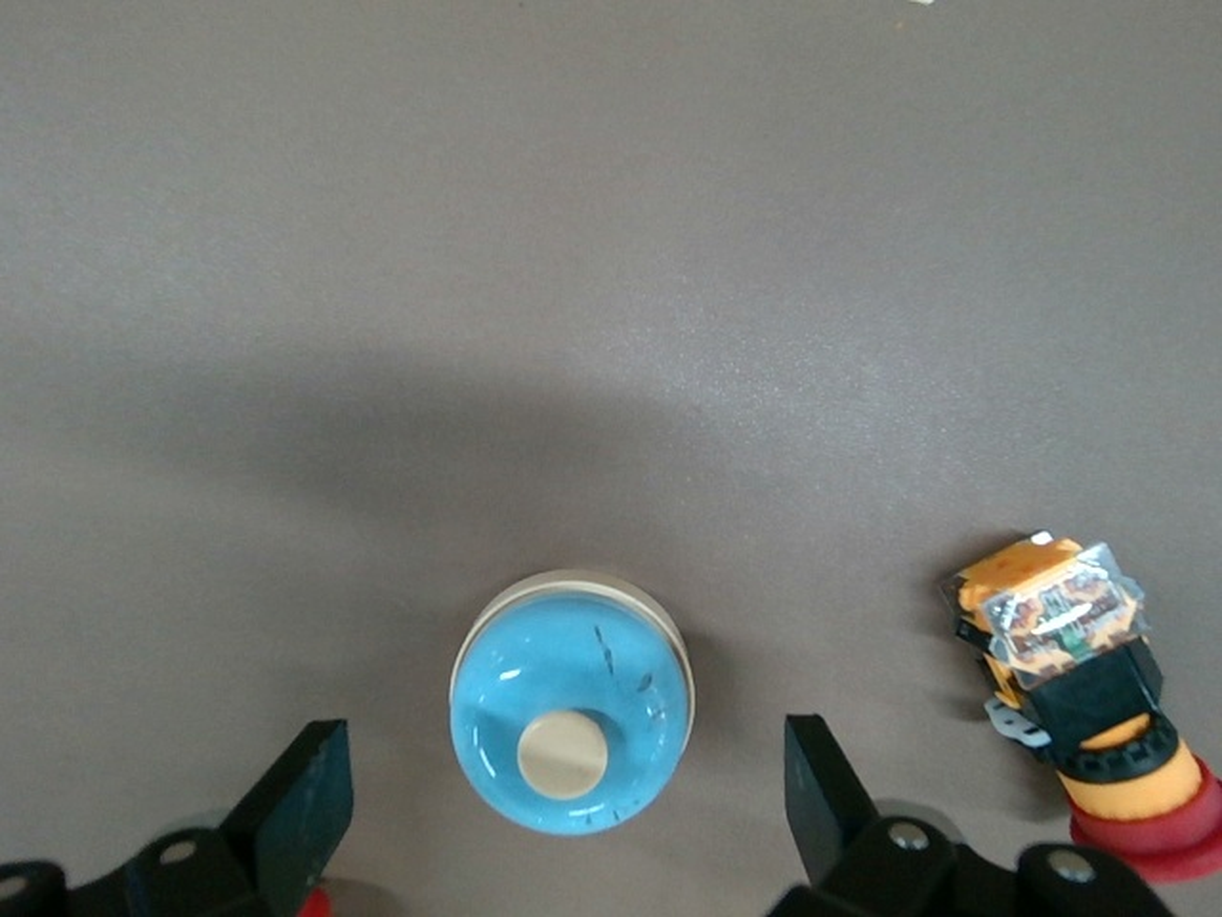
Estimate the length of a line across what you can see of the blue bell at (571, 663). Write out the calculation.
True span: about 6.3 cm
Endpoints: (571, 570), (571, 835)
Span in pixels = 835 - 570 = 265 px
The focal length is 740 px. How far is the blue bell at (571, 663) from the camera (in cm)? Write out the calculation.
Depth = focal length * true span / span in pixels = 740 * 6.3 / 265 = 17.6 cm
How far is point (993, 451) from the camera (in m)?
0.194
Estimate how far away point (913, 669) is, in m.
0.198
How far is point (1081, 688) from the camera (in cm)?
16.9
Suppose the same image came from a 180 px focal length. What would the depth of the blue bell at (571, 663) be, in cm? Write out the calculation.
Depth = focal length * true span / span in pixels = 180 * 6.3 / 265 = 4.3 cm
